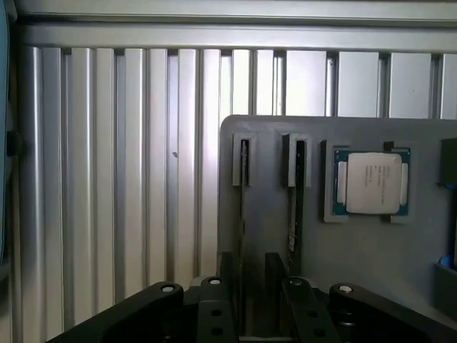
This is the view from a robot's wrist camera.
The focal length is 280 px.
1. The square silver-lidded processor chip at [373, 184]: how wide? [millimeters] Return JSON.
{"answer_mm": 38}
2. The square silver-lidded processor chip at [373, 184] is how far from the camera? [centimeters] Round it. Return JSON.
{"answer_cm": 19}
